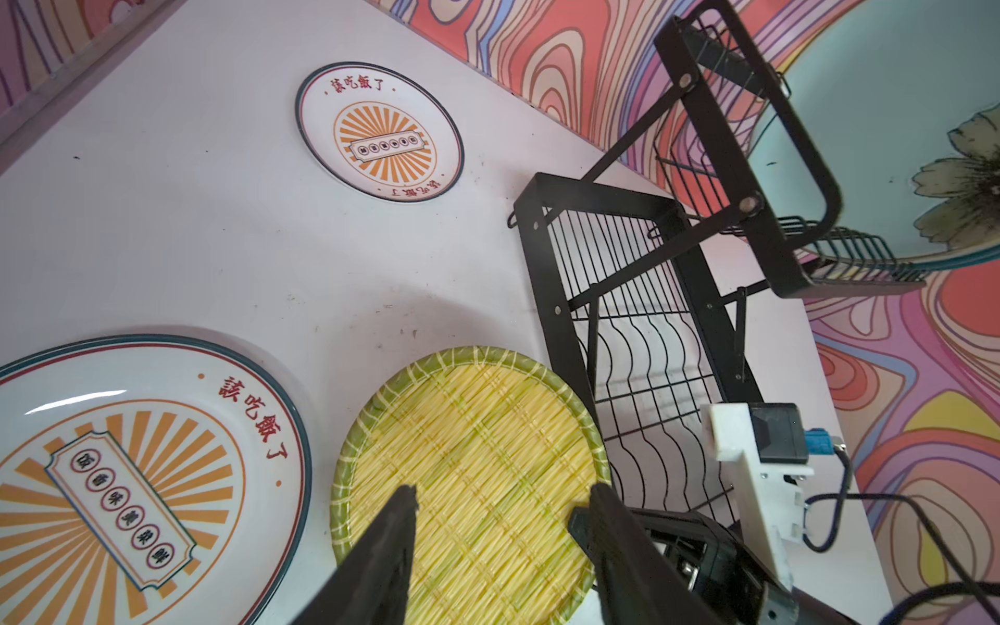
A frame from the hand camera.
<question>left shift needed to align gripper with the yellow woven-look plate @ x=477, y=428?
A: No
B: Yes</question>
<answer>B: Yes</answer>
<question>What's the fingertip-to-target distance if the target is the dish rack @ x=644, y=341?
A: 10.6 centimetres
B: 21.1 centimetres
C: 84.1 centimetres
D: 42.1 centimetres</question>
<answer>D: 42.1 centimetres</answer>
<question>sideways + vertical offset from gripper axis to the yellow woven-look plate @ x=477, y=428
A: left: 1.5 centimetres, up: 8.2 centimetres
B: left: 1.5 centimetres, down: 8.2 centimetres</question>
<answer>B: left: 1.5 centimetres, down: 8.2 centimetres</answer>
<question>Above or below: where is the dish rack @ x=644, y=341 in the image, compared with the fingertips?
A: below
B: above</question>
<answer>B: above</answer>
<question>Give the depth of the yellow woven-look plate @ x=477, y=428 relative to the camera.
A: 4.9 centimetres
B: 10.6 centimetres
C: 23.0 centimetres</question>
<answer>C: 23.0 centimetres</answer>
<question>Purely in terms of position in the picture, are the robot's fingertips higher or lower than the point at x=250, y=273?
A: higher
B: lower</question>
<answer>B: lower</answer>
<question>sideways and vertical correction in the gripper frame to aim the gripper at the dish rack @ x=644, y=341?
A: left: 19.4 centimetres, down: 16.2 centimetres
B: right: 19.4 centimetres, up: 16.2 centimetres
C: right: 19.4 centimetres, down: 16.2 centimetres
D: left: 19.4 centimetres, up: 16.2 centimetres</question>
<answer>C: right: 19.4 centimetres, down: 16.2 centimetres</answer>
